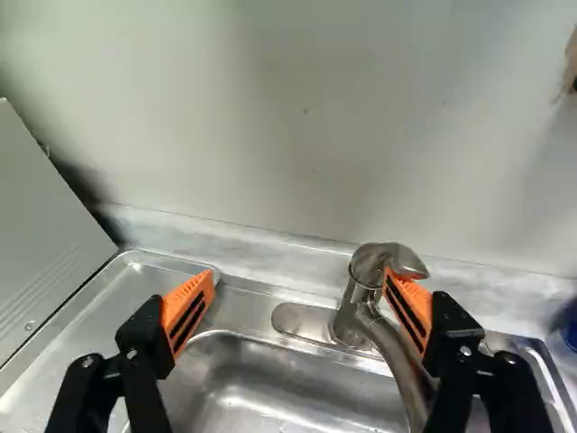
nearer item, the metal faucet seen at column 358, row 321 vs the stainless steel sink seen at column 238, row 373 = the metal faucet
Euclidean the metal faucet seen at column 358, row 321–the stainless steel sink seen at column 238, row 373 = 303 mm
